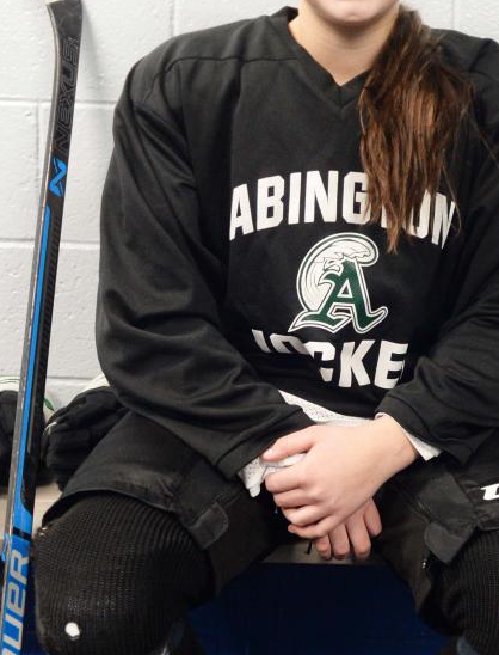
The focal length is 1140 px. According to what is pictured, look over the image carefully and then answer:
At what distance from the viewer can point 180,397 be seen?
4.36 ft

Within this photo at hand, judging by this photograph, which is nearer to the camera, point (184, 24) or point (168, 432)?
point (168, 432)

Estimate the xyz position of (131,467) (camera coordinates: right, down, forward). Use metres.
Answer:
(-0.13, 0.16, 1.30)

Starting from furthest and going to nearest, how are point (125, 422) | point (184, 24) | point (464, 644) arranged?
point (184, 24)
point (125, 422)
point (464, 644)

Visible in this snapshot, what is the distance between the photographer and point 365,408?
1.46 metres

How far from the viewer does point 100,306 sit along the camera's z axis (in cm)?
141

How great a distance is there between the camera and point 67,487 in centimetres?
133

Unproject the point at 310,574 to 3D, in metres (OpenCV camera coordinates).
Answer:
(0.10, 0.38, 1.75)

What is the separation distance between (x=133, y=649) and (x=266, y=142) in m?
0.64

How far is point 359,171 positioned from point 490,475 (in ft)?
1.33

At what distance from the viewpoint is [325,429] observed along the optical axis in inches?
51.4

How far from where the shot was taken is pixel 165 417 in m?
1.34

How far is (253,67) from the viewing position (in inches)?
57.9

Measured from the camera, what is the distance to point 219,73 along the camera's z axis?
4.82 feet

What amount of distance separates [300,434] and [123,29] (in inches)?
30.1

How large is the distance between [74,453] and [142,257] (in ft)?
0.95

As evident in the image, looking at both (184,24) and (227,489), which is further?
(184,24)

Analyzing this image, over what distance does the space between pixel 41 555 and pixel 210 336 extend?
1.05 ft

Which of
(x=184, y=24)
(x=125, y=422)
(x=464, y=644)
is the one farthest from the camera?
(x=184, y=24)

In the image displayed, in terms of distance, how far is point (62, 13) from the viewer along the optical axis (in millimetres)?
1684

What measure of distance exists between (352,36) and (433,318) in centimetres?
36

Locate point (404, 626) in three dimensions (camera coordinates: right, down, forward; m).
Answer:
(0.24, 0.47, 1.75)

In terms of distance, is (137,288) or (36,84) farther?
(36,84)
